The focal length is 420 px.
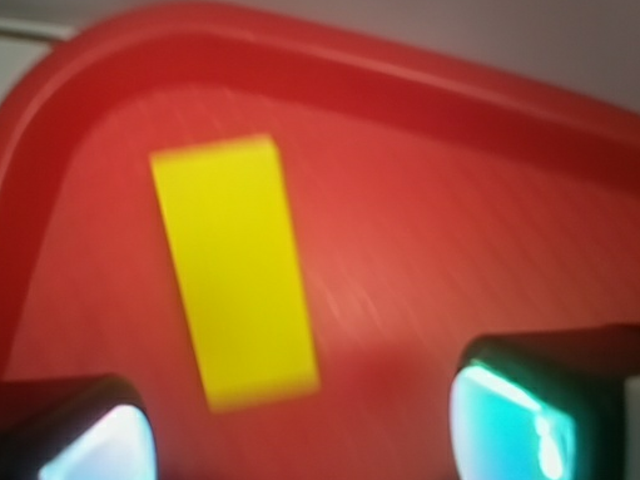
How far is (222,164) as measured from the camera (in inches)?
3.60

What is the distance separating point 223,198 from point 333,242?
34 mm

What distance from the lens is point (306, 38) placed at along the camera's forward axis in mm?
106

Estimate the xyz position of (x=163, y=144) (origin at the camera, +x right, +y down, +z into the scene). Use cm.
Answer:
(-4.3, -2.6, 11.3)

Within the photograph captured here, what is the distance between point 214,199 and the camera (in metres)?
0.092

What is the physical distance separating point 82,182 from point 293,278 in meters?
0.064

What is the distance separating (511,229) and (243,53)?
0.089m

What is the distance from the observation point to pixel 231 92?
116 mm

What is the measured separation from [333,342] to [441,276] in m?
0.035

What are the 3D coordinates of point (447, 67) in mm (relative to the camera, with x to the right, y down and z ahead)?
(34, -46, 109)

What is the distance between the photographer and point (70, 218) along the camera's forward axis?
10.6 centimetres

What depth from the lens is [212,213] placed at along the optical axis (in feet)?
0.305

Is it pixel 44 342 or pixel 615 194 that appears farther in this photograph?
pixel 615 194

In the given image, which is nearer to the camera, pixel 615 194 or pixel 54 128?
pixel 54 128

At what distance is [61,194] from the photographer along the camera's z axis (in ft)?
0.352

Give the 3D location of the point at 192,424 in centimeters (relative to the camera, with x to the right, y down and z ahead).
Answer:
(-3.1, 4.5, 9.8)

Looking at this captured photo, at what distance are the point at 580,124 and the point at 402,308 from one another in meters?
0.069

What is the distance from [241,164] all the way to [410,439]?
0.261 feet

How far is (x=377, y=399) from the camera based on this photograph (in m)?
0.105

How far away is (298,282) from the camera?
0.323 ft
